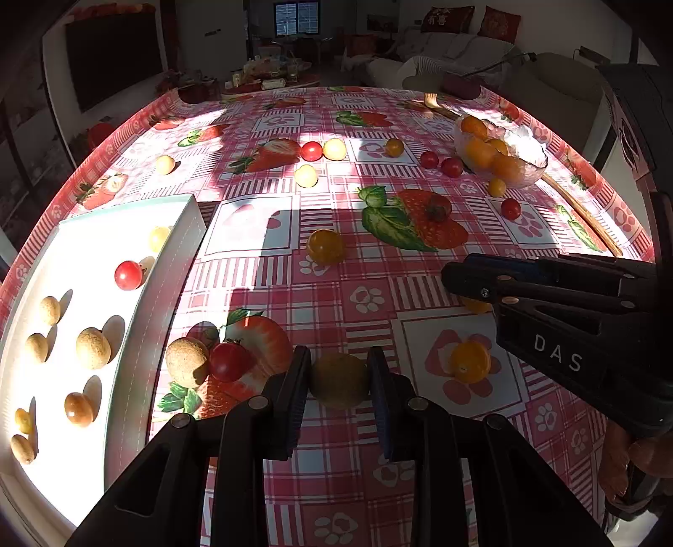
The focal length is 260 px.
Need the closer of the strawberry-print tablecloth near (370, 261) and the red tomato near (229, 361) to the camera.
[A] the red tomato
[B] the strawberry-print tablecloth
Answer: A
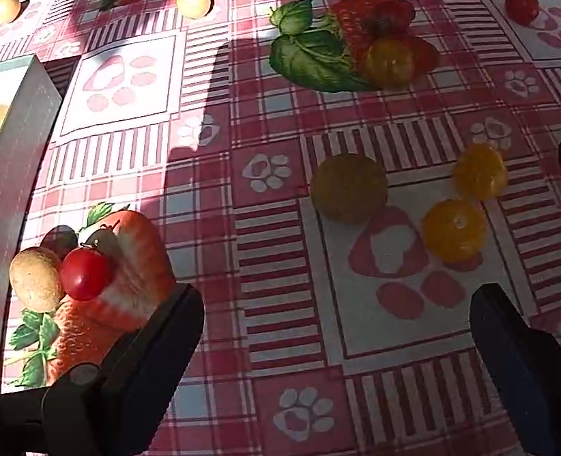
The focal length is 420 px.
Need the closer of the spot at pixel (56, 55) and the longan near (37, 278) to the camera.
[A] the spot at pixel (56, 55)
[B] the longan near (37, 278)
Answer: B
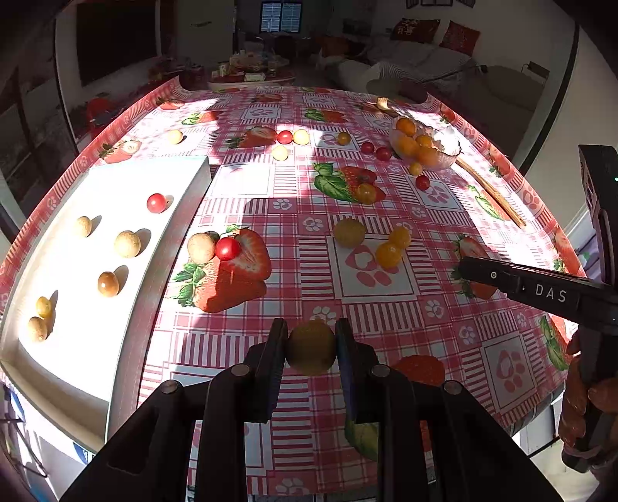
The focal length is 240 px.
Need the closer of the dull yellow fruit near (348, 233) and the dull yellow-brown round fruit near (311, 346) to the camera.
[A] the dull yellow-brown round fruit
[B] the dull yellow fruit
Answer: A
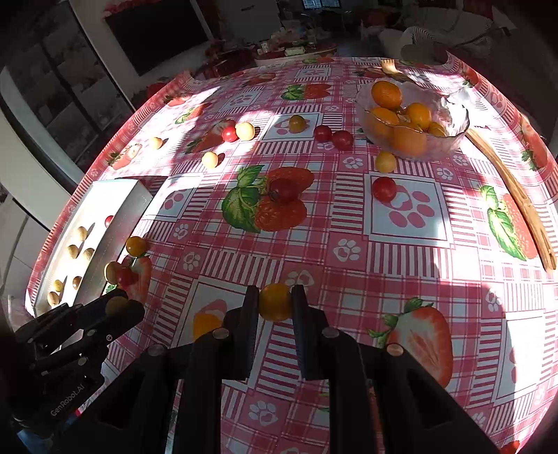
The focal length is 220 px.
Need the closer of the orange kumquat near (274, 303) and the spot at pixel (301, 154) to the camera.
[A] the spot at pixel (301, 154)
[B] the orange kumquat near (274, 303)
Answer: B
